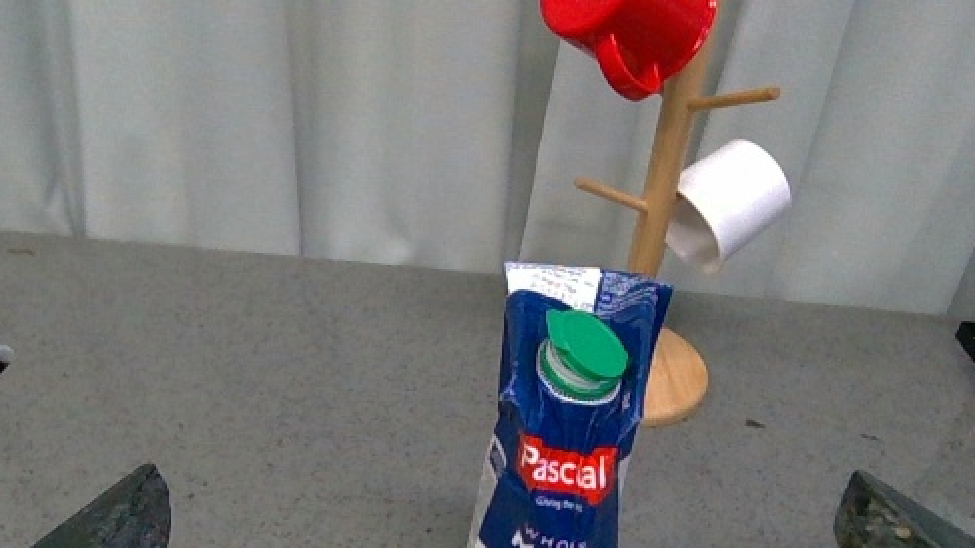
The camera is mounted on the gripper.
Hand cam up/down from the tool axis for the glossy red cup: Up
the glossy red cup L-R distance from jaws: Right 0.094 m
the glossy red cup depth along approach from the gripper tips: 0.348 m
